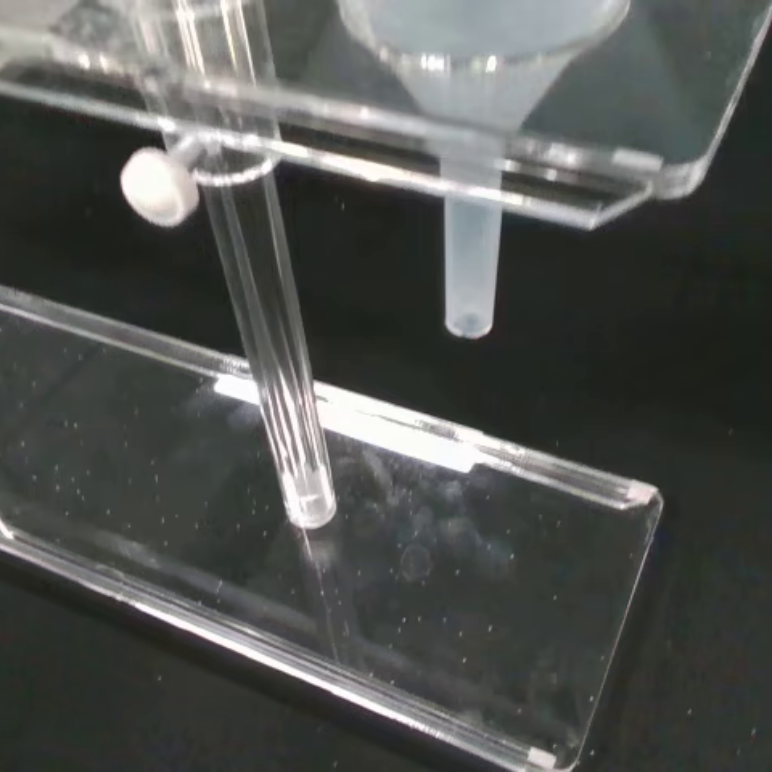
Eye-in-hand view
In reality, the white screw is 1.3 centimetres wide.
